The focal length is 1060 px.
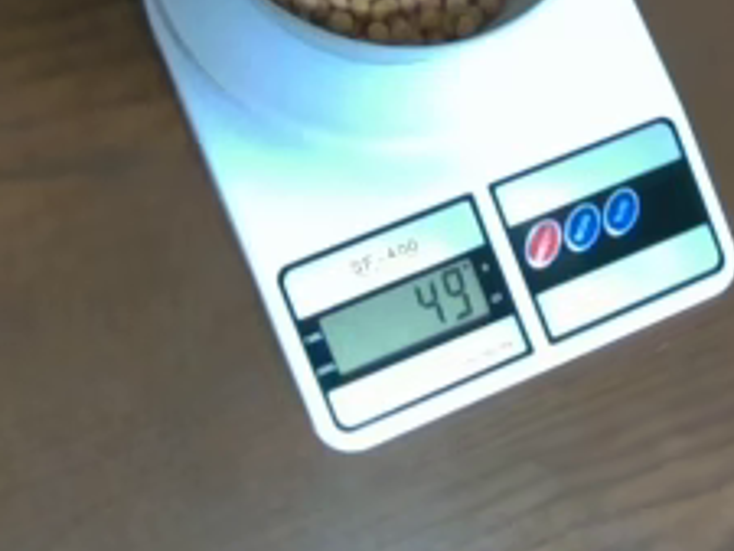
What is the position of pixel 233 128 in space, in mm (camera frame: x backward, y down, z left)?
(-332, -46, 41)

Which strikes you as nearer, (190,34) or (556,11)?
(190,34)

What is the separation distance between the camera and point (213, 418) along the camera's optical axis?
342 mm

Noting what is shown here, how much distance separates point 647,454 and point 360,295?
11.3 centimetres

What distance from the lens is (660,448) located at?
356 mm

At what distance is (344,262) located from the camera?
13.07 inches

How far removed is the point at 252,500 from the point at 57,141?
0.132 meters

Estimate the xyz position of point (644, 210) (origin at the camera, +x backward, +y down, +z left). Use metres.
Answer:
(-0.347, -0.022, -0.092)

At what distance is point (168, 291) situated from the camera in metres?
0.346

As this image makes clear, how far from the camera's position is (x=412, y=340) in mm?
336

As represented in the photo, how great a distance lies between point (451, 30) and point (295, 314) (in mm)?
98

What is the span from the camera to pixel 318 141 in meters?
0.322

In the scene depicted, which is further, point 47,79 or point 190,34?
point 47,79

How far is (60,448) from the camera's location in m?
0.336

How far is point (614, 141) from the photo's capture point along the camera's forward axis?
0.346 m

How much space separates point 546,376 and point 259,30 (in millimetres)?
148

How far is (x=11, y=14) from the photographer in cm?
35.4

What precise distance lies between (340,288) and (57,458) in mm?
103

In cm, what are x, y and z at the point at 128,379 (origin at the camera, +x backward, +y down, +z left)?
(-34.1, 3.3, 7.5)

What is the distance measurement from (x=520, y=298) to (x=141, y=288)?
12.2 cm
